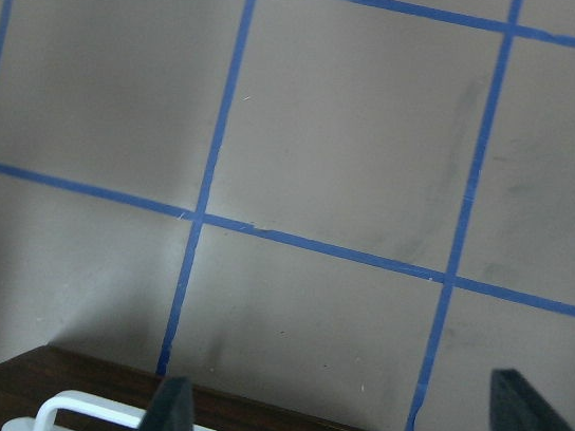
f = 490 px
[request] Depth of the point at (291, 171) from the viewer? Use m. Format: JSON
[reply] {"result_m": 0.464}
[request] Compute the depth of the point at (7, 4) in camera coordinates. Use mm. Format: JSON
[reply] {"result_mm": 490}
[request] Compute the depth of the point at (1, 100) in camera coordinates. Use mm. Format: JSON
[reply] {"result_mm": 494}
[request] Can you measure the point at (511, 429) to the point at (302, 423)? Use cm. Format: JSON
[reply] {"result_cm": 34.6}
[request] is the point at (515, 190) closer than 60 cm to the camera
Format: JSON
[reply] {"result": true}
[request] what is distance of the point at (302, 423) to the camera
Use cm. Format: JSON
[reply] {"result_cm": 44.6}
